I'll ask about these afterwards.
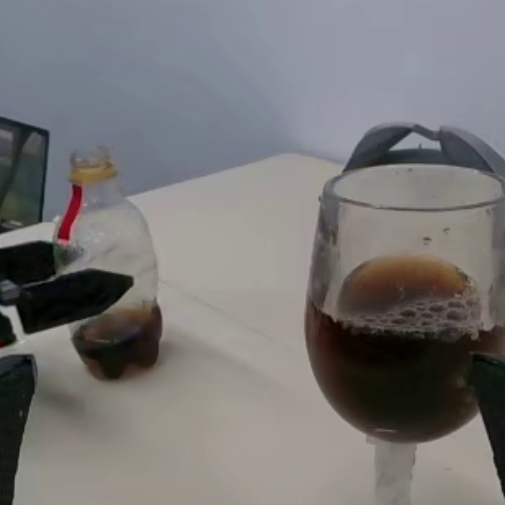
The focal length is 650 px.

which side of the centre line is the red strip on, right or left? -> Left
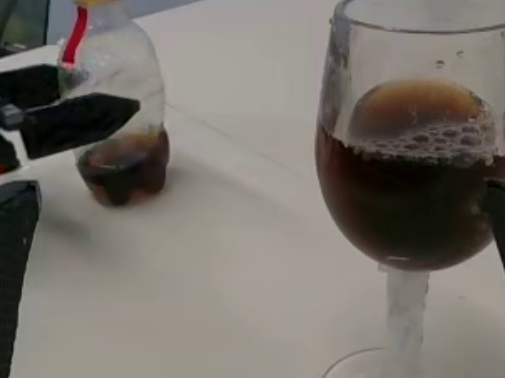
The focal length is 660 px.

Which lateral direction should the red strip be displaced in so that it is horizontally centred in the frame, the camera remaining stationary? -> Right
